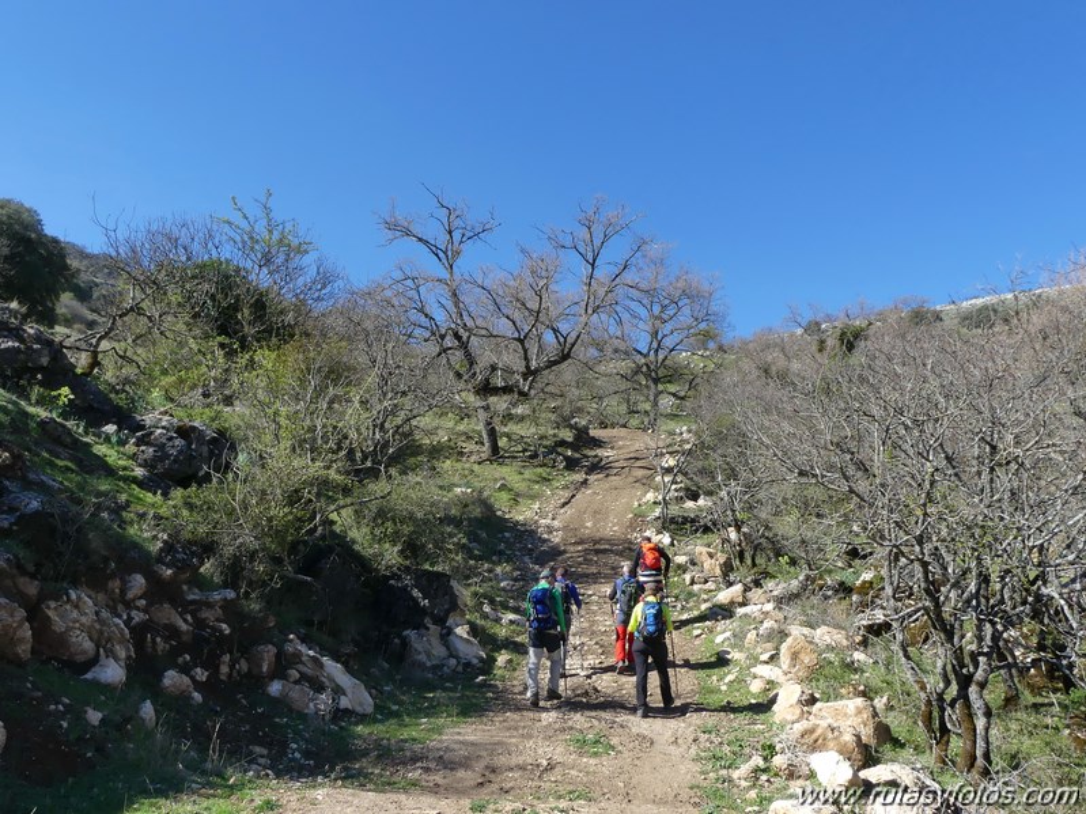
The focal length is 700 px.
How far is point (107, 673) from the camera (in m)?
5.809
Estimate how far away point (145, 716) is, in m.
5.670
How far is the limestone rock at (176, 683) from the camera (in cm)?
640.2
